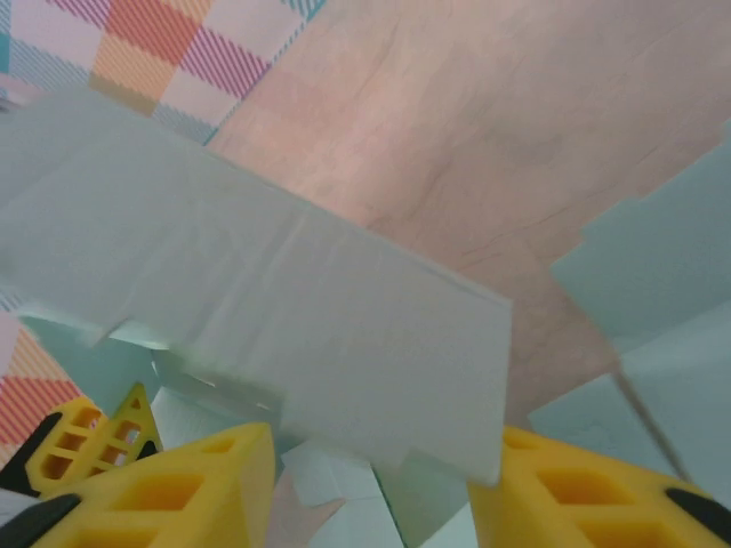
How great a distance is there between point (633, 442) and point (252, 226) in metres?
0.139

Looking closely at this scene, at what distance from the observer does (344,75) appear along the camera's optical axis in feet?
1.206

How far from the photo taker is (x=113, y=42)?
54.5 centimetres

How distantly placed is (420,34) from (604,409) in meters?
0.253

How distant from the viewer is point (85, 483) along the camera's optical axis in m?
0.067

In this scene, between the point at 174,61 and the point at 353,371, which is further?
the point at 174,61

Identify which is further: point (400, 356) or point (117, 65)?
point (117, 65)

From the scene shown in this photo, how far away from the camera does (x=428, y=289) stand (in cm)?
8.9

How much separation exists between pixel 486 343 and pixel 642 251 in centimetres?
8.7

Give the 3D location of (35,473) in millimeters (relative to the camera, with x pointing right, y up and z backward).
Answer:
(-132, -81, -181)

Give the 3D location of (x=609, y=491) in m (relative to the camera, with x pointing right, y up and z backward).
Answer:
(0.037, -0.032, -0.066)

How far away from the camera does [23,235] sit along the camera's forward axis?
7.4 centimetres

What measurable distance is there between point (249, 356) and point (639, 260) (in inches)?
5.05

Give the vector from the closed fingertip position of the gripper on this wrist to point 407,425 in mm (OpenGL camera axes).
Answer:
(6, 11, 20)

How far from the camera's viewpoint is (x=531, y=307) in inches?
7.29

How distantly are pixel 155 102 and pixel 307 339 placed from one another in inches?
27.11

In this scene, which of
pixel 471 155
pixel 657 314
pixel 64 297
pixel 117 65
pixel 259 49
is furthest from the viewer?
pixel 117 65

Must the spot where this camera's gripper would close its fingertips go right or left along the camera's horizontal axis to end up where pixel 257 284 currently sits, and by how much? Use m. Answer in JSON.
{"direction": "left", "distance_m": 0.020}

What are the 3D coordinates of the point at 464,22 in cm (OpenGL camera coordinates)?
(6.1, 14.9, -26.2)

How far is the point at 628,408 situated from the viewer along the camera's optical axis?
0.147 meters

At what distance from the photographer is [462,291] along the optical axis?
0.299 feet

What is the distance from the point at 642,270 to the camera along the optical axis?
0.142m

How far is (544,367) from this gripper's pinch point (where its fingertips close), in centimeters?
10.8

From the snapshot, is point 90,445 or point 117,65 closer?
point 90,445

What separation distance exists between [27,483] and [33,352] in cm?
56.4

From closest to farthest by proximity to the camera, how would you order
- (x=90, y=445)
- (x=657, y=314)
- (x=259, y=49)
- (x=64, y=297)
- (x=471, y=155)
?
(x=64, y=297) → (x=657, y=314) → (x=90, y=445) → (x=471, y=155) → (x=259, y=49)

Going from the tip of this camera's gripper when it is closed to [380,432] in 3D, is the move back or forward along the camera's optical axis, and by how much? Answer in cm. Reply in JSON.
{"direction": "back", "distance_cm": 2.1}
